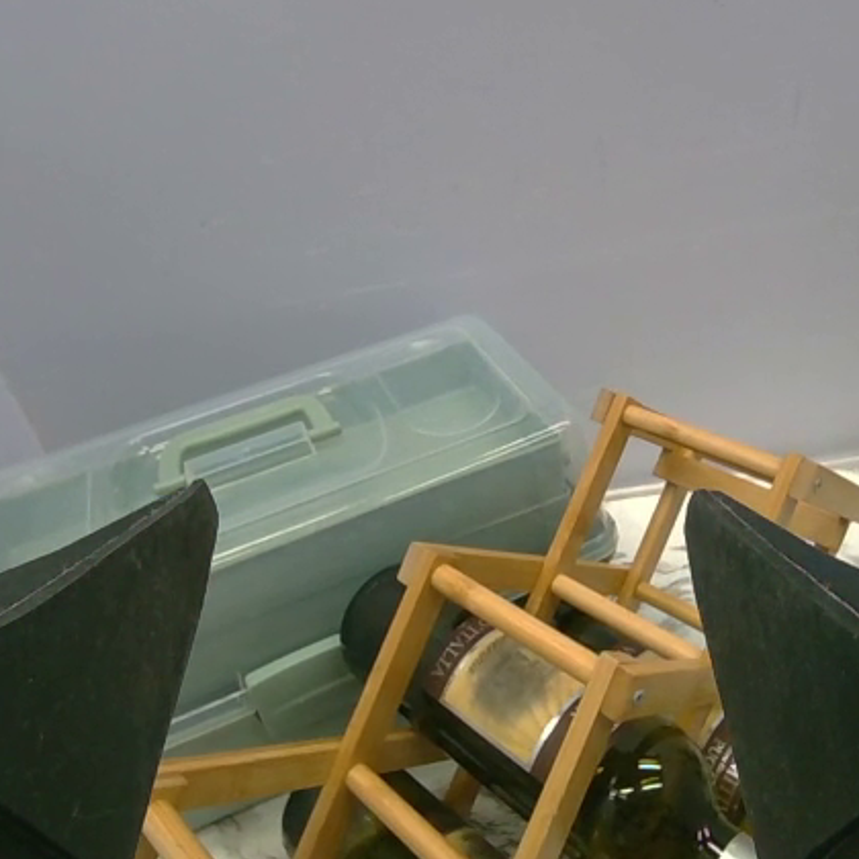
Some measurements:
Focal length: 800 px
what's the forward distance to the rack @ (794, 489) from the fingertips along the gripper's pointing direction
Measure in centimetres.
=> 13.7 cm.
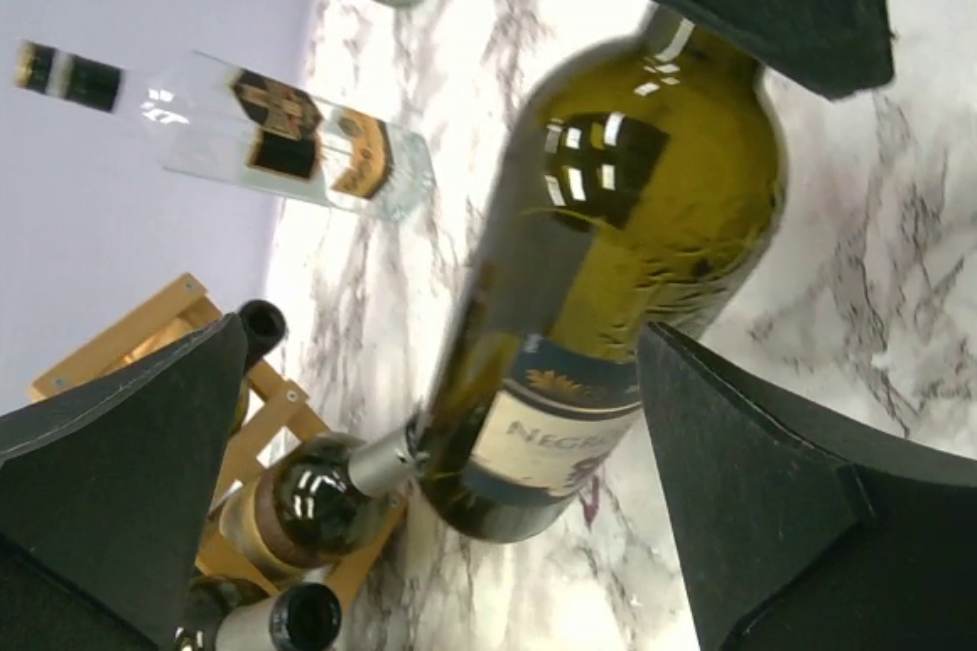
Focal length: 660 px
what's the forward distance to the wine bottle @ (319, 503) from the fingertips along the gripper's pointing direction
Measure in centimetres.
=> 5.4 cm.
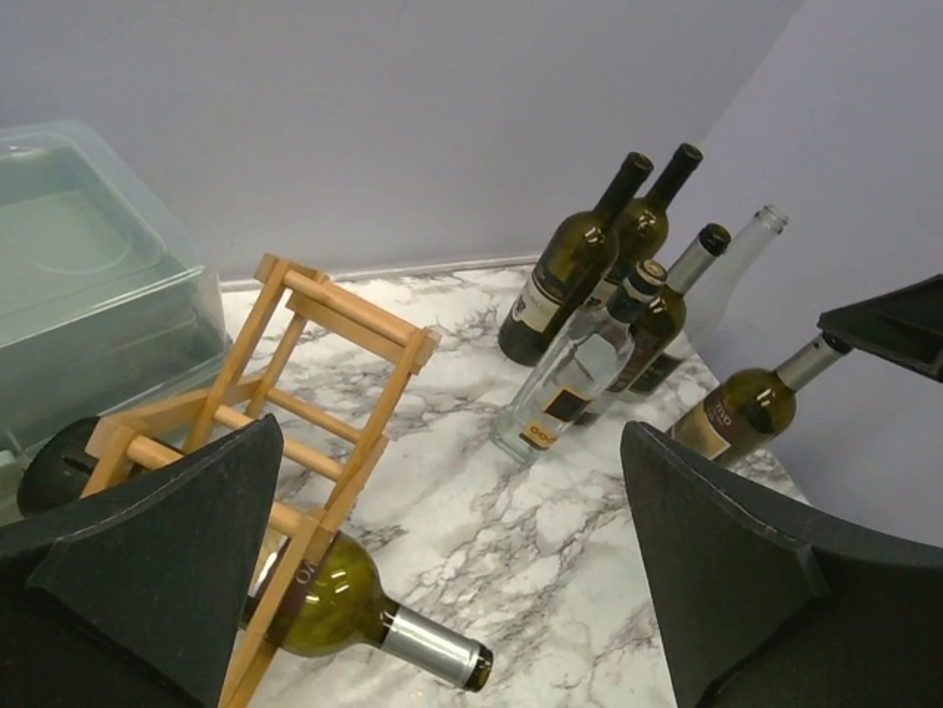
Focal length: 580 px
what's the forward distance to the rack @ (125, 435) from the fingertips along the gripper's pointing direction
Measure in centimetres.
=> 7.4 cm.
